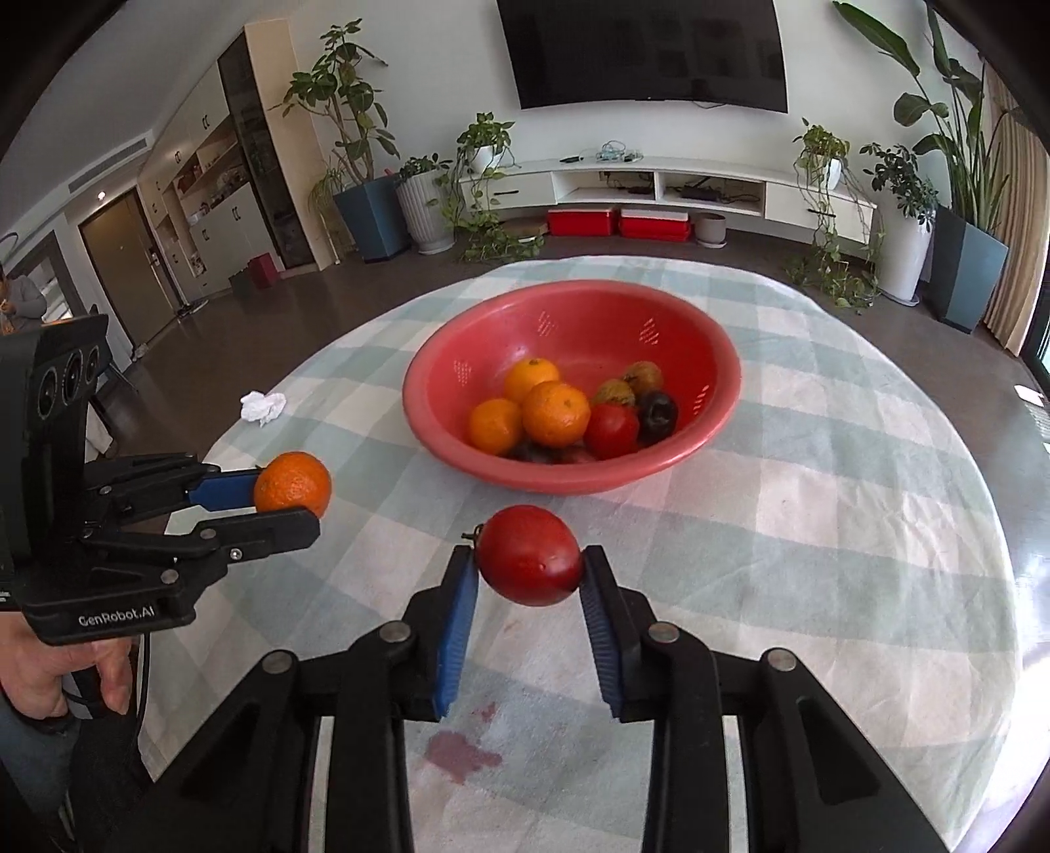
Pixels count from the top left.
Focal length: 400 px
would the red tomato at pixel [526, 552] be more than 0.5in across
yep
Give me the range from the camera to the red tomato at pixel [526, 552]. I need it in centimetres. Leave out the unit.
10.9
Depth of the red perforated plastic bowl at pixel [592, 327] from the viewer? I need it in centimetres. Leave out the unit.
29.3
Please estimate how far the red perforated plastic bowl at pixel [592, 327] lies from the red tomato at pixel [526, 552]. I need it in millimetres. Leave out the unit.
228
